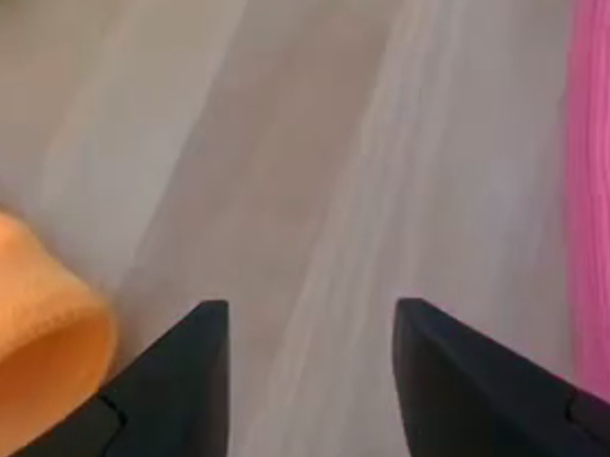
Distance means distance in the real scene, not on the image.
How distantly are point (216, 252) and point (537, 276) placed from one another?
75mm

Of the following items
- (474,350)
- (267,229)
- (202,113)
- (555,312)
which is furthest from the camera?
(202,113)

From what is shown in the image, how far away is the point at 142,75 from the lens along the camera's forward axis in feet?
0.716

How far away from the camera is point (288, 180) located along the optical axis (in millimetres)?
186

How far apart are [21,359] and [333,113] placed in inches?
3.87

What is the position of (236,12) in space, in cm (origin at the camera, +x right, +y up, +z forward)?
(-2.1, 6.6, 21.9)

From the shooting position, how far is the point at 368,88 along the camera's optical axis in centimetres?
19.2

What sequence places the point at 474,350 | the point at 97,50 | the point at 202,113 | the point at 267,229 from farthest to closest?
the point at 97,50 > the point at 202,113 > the point at 267,229 > the point at 474,350

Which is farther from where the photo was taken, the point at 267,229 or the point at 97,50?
the point at 97,50

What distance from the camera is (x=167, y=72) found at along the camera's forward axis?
0.708ft

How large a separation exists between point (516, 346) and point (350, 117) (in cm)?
7.2

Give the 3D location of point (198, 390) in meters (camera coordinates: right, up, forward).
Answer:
(-0.011, -0.017, 0.075)

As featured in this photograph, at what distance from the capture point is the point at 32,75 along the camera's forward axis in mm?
233

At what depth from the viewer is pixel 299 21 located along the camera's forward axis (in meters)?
0.210

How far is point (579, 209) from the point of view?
0.161 metres

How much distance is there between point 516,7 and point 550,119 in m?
0.037

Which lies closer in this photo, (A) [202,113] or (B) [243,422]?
(B) [243,422]

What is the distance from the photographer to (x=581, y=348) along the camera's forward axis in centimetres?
14.8

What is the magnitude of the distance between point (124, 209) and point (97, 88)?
0.048 metres

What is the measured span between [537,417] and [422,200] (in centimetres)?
10.4

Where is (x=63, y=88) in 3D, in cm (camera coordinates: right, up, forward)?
(-7.7, 4.5, 22.6)

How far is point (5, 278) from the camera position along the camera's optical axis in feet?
0.533
